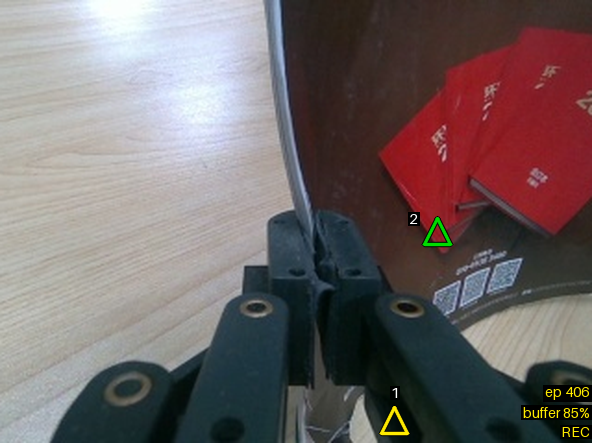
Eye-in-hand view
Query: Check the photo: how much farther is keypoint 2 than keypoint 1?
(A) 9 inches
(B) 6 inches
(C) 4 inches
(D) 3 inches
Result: C
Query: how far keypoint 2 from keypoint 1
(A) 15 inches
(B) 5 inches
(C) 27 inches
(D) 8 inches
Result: B
